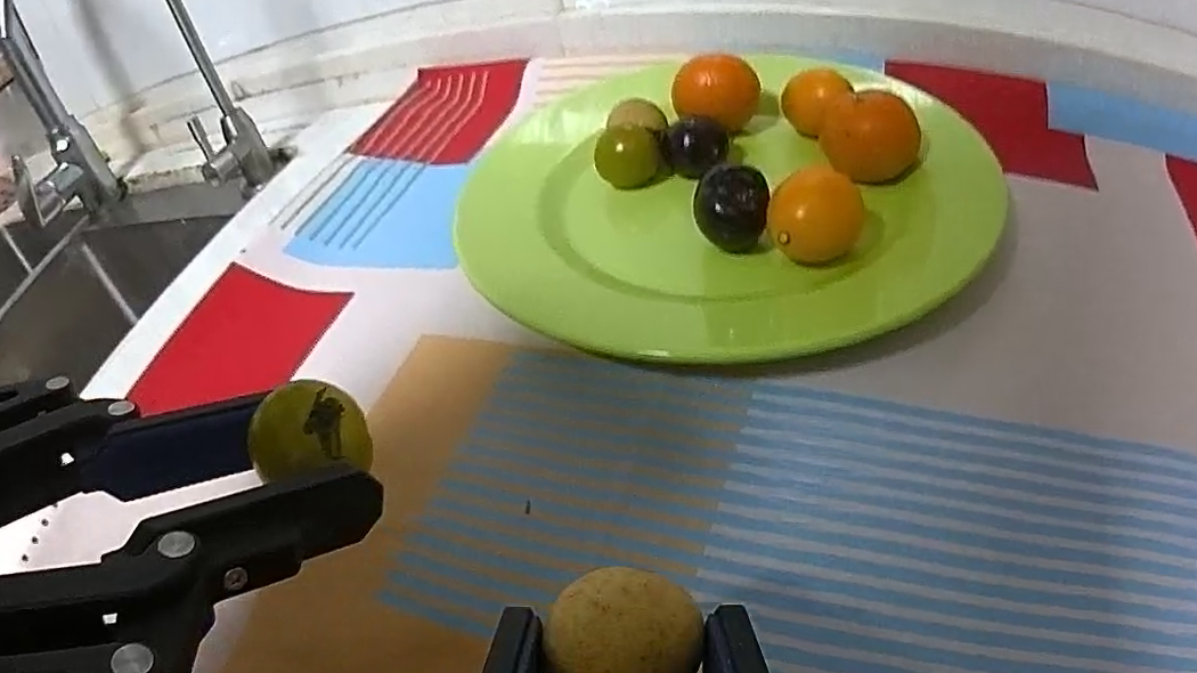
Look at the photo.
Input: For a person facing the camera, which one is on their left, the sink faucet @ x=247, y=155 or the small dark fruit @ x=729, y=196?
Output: the small dark fruit
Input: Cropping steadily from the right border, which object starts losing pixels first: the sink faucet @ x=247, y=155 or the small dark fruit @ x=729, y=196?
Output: the small dark fruit
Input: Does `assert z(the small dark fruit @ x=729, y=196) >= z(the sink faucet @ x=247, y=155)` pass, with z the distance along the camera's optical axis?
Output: no
